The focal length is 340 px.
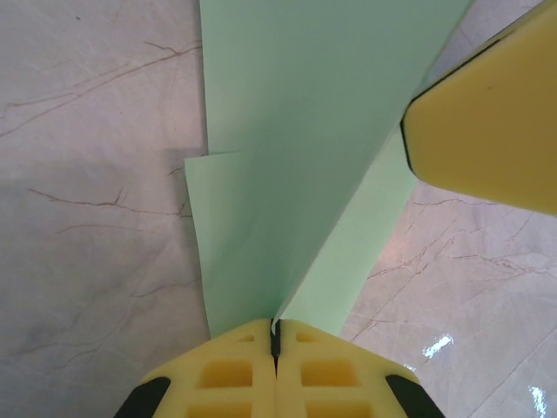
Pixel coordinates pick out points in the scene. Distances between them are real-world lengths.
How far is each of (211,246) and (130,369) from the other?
3.4 cm

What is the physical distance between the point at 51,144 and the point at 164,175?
0.024 m

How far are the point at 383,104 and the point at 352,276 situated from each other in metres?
0.057

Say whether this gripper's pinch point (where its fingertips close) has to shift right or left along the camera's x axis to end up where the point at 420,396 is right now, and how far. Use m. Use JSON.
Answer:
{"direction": "right", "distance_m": 0.023}

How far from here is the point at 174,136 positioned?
0.275 ft

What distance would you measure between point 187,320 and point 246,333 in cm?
1.6

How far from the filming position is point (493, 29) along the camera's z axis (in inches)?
6.11

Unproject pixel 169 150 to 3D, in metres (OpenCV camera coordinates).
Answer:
(-0.025, -0.015, 0.083)

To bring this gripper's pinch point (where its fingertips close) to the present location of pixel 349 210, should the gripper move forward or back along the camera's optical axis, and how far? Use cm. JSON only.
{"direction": "forward", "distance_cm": 1.8}

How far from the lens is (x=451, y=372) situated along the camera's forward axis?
0.140 metres

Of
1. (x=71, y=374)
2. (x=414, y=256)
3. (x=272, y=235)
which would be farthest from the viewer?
(x=414, y=256)

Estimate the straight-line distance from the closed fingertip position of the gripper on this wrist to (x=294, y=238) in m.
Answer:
0.028

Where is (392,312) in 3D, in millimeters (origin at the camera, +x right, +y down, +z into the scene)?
(43, 37, 122)

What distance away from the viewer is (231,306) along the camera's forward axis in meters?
0.091

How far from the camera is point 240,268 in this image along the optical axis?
9.2cm

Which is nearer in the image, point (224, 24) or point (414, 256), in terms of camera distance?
point (224, 24)

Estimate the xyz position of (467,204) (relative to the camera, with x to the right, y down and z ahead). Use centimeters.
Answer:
(8.3, -0.3, 14.5)

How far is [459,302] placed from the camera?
14.2 cm

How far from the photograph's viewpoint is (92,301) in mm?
75

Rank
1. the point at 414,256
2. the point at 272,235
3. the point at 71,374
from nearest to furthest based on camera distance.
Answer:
the point at 71,374 < the point at 272,235 < the point at 414,256

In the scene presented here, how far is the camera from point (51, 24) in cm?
7.1

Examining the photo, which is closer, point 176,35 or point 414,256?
point 176,35

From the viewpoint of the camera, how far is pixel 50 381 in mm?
71

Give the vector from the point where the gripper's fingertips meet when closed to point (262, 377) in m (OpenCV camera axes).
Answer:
(-0.003, -0.005, -0.031)

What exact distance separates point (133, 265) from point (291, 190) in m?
0.047

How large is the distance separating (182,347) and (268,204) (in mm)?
43

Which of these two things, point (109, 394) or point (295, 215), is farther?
point (295, 215)
